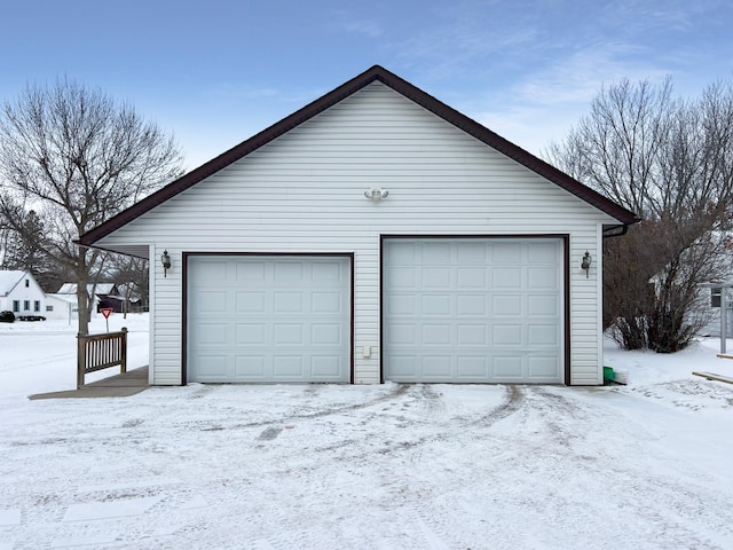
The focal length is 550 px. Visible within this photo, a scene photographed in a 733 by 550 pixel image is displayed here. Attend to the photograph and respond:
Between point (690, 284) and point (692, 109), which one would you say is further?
point (692, 109)

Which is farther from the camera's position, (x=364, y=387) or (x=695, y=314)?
(x=695, y=314)

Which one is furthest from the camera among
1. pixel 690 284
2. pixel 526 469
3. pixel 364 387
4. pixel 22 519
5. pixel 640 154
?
pixel 640 154

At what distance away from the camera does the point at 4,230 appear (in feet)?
77.4

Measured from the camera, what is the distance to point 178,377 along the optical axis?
9.90 meters

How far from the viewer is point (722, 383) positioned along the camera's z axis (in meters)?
9.46

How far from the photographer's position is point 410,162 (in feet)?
32.8

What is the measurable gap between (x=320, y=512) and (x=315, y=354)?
600 cm

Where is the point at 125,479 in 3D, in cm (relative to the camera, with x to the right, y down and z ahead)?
(-215, 182, 494)

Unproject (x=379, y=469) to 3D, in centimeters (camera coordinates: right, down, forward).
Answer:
(12, 181, 518)

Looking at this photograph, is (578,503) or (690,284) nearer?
(578,503)

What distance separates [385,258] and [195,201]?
3554 mm

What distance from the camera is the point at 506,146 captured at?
9672 millimetres

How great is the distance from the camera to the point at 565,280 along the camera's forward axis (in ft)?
32.4

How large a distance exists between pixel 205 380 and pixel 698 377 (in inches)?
351

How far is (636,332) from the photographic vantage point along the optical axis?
44.5 feet

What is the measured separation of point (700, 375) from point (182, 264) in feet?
31.5

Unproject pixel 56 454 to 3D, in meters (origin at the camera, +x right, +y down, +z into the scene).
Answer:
(-3.21, 1.86, 5.74)

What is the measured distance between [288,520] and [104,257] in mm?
32145

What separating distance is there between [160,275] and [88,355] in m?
2.17

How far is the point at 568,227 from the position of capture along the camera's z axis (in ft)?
32.3

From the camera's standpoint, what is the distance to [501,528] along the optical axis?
3.86m

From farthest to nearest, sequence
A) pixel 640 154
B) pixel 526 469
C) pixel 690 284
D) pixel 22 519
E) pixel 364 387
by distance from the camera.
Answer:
pixel 640 154, pixel 690 284, pixel 364 387, pixel 526 469, pixel 22 519
